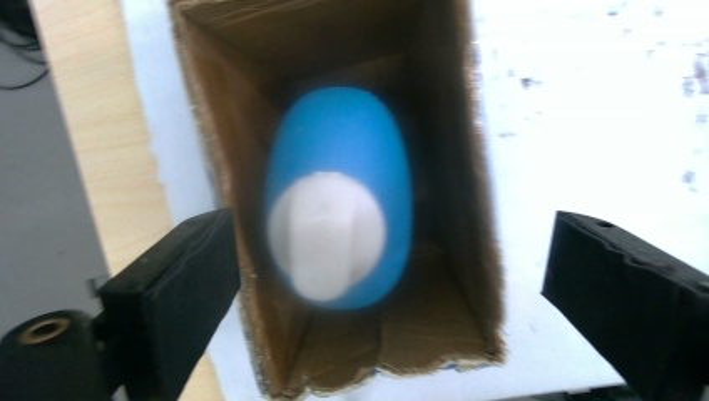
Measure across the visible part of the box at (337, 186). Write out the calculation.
Real size ≈ 9.5 cm
Edge pixels: (224, 200), (485, 169)
Size in the image = √((485 - 224)² + (200 - 169)²) = 263 px
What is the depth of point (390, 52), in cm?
25.9
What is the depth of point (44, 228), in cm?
103.0
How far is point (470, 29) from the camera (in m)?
0.120
